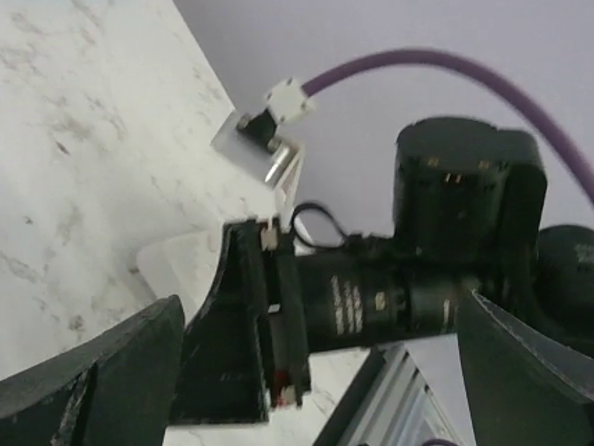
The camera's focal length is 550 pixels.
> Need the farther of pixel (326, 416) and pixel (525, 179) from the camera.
Pixel (326, 416)
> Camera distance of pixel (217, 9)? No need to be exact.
749 millimeters
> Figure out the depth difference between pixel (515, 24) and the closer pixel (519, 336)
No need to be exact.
492 millimeters
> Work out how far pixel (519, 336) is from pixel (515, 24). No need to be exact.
584 millimeters
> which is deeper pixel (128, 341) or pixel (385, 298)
Pixel (385, 298)
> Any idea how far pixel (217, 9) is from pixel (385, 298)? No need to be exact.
591 millimeters
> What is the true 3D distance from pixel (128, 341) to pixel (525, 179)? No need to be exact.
201 millimeters
